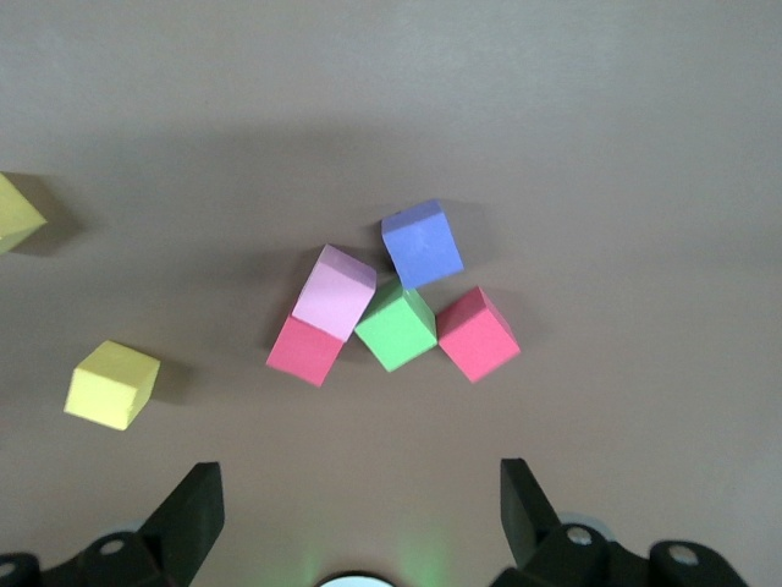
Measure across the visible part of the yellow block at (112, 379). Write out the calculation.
Physical span: about 8.7 cm
Edges: (98, 424), (124, 345)
Apparent span = sqrt((124 - 98)^2 + (424 - 345)^2) = 83 px
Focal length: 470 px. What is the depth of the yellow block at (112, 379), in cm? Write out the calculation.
Depth = focal length * physical span / apparent span = 470 * 8.7 / 83 = 49.3 cm
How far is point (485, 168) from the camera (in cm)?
45.6
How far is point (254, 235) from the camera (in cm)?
48.1
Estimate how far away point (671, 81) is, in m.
0.425
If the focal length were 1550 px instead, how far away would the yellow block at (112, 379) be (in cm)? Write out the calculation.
Depth = focal length * physical span / apparent span = 1550 * 8.7 / 83 = 162.5 cm
